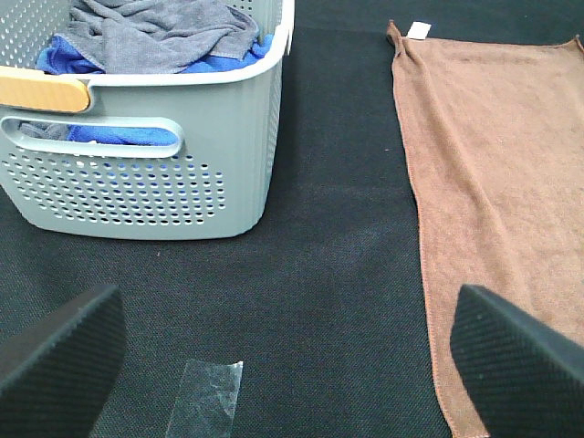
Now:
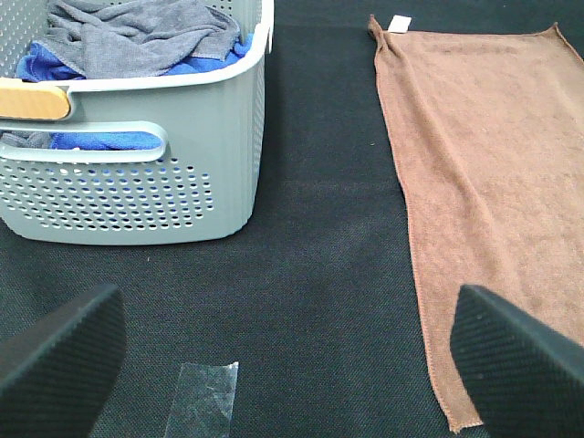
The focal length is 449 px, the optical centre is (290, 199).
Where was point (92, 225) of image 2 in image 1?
[105, 218]
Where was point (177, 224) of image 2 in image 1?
[188, 221]
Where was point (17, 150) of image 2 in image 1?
[35, 140]
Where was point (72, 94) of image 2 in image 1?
[92, 88]
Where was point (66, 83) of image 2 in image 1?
[86, 77]
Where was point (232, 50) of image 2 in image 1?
[250, 50]
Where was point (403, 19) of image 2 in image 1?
[423, 26]
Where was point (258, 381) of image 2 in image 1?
[262, 382]
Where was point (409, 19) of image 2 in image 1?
[428, 26]
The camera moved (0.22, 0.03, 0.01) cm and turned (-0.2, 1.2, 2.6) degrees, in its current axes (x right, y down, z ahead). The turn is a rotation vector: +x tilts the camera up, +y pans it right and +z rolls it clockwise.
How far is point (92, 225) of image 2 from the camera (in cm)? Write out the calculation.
Match in image 1: (105, 218)
Lens distortion: small
Without the rotation = (105, 218) rotated by (0.2, -1.2, -2.6) degrees = (95, 225)
Parallax in x = 95 - 92 = 3 px, too small to triangulate
Depth ~ 39.5 cm
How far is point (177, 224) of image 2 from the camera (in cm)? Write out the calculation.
Match in image 1: (188, 221)
Lens distortion: small
Without the rotation = (188, 221) rotated by (0.2, -1.2, -2.6) degrees = (179, 224)
Parallax in x = 179 - 177 = 2 px, too small to triangulate
Depth ~ 40.1 cm
